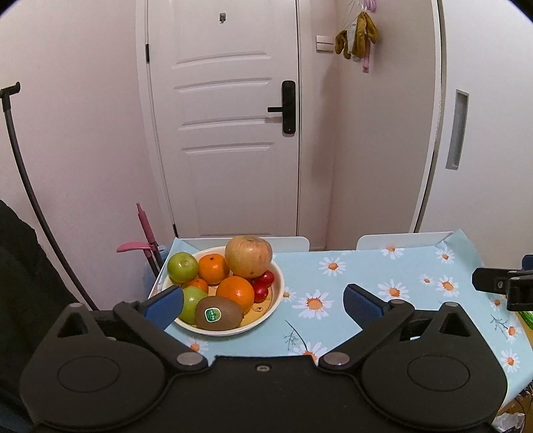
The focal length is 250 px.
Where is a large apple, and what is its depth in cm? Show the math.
Location: (248, 256)
Opposite edges: (225, 257), (272, 257)
Size in the image = 272 - 225 = 47 px
True size ≈ 7.2 cm
Distance = focal length × true size / size in the image = 250 × 7.2 / 47 = 38.3 cm
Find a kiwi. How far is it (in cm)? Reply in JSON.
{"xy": [218, 314], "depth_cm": 30.6}
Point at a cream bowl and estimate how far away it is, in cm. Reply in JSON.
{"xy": [271, 308], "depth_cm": 34.4}
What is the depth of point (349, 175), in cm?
103.9
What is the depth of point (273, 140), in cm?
121.7
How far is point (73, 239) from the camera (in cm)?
66.7
